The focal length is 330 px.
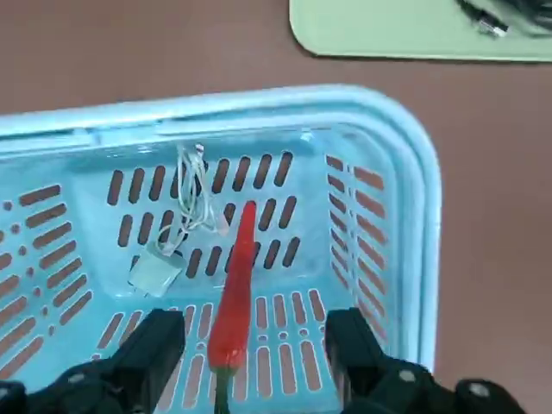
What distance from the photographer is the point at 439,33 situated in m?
0.321

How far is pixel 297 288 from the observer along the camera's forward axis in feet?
1.231

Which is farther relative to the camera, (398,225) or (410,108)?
(410,108)

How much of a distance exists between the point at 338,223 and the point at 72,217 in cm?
26.3

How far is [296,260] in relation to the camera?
379mm

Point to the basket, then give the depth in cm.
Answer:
(414, 191), 17.9 cm

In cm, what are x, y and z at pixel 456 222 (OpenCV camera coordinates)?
(20.3, 1.3, 37.9)

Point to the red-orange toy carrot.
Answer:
(235, 284)

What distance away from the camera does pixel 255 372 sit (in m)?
0.273

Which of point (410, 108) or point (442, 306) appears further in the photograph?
point (442, 306)

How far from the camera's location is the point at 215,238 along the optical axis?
365 mm

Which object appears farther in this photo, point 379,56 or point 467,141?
point 467,141

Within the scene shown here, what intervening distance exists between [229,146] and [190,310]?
179mm

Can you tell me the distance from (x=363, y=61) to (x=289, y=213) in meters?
0.169

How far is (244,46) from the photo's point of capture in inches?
12.34

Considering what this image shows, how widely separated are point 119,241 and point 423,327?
0.305 meters

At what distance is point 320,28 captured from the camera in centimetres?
31.2

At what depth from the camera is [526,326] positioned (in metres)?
0.427

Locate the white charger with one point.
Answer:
(155, 271)

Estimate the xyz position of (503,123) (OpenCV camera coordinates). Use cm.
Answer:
(23.9, -9.2, 35.1)
